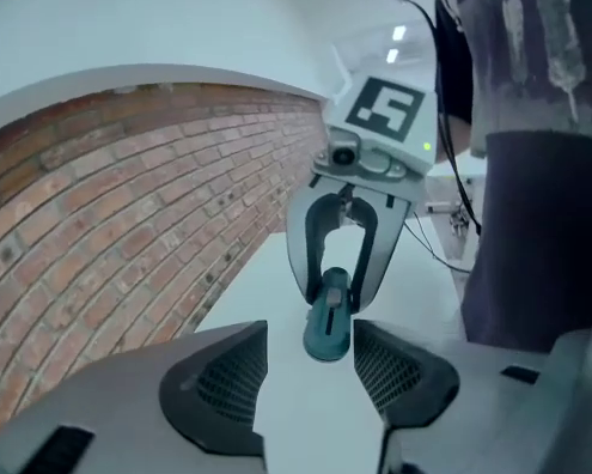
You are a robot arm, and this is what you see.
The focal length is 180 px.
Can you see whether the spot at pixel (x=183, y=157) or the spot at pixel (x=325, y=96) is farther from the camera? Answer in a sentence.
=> The spot at pixel (x=325, y=96) sits farther back.
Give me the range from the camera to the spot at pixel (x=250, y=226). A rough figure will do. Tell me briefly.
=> Estimated at 0.78 m.
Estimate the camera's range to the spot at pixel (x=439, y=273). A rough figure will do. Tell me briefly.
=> Depth: 0.31 m.
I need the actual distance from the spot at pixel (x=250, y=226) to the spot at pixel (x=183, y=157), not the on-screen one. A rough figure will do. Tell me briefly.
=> Roughly 0.38 m.
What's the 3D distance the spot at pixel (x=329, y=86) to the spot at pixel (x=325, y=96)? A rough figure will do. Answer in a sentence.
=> That's roughly 0.22 m.
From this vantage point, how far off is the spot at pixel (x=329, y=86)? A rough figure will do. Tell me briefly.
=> 1.67 m from the camera.
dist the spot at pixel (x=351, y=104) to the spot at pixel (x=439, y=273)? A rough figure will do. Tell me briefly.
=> 0.37 m
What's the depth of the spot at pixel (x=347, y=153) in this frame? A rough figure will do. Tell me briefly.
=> Depth: 0.13 m.
